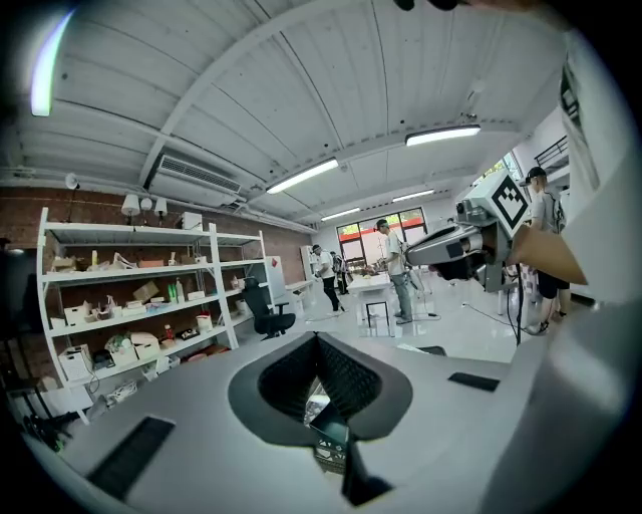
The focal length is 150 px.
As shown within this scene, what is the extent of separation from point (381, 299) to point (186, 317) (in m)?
2.79

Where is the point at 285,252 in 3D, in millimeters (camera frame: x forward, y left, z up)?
(4386, 968, 135)

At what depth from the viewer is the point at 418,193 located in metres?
3.53

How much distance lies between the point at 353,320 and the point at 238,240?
8.407 ft

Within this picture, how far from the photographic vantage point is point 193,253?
6.392ft

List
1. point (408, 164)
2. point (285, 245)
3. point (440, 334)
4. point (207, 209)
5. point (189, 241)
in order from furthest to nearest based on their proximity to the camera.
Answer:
1. point (285, 245)
2. point (408, 164)
3. point (207, 209)
4. point (189, 241)
5. point (440, 334)

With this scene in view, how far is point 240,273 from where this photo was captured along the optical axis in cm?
275.5

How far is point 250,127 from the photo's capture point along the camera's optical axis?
1343 millimetres

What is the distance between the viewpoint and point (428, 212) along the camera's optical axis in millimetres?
4199

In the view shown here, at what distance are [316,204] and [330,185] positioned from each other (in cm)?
101.0

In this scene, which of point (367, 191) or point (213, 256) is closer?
point (213, 256)

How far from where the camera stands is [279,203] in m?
3.61

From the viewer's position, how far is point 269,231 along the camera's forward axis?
12.704 feet

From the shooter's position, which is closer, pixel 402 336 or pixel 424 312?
pixel 402 336

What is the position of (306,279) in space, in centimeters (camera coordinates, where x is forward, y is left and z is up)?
(518.6, 40.7, -78.6)

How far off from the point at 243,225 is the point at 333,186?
2.21m

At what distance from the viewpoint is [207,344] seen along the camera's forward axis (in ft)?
5.97

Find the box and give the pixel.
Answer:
[330, 433]
